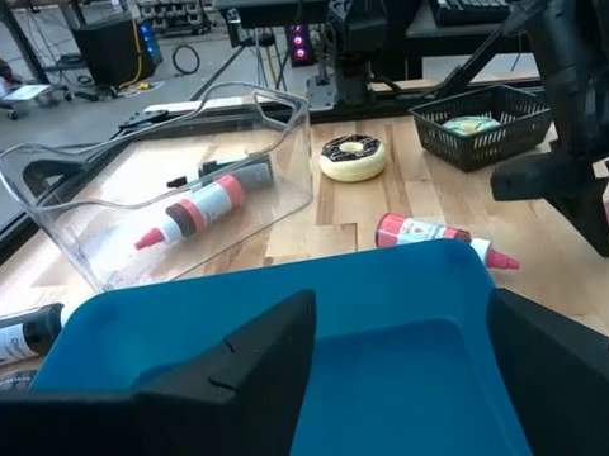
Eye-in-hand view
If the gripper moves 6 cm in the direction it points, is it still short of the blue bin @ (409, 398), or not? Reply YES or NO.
YES
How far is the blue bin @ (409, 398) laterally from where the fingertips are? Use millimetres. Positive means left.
-16
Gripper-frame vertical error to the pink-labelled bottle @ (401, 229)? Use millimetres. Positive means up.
-63
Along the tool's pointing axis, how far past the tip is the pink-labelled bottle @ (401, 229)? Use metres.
0.234
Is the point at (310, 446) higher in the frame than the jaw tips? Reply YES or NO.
NO
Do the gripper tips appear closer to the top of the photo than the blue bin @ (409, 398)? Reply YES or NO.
YES
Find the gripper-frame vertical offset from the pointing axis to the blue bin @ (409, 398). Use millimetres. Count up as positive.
-132
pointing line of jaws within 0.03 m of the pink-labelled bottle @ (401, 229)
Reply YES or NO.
NO
